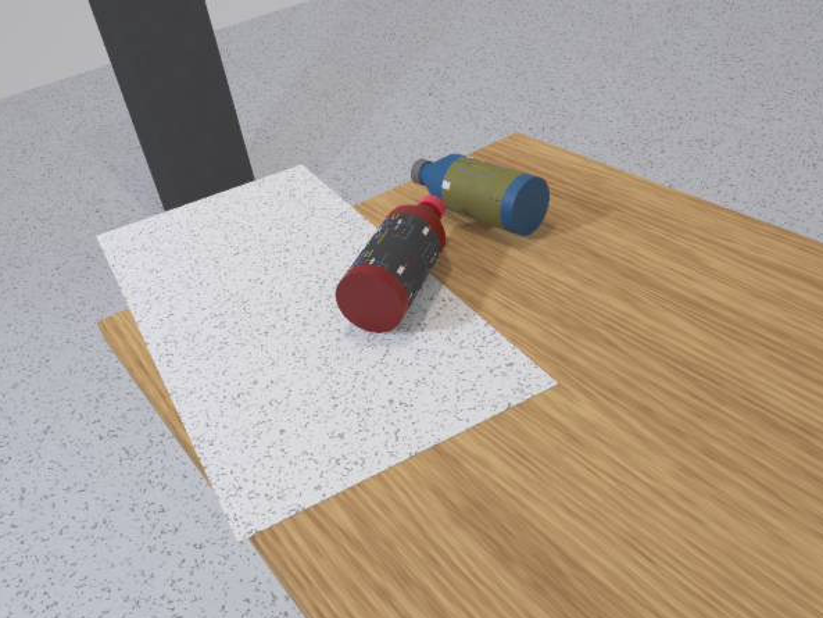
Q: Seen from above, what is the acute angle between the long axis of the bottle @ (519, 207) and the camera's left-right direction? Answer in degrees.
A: 46
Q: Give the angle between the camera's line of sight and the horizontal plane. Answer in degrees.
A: 35
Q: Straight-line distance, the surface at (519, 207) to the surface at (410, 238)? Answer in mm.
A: 138
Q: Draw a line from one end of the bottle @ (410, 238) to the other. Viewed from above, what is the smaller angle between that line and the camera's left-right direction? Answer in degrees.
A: 70
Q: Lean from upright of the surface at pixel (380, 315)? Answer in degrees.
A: 0
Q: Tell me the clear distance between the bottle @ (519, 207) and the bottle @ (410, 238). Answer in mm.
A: 22
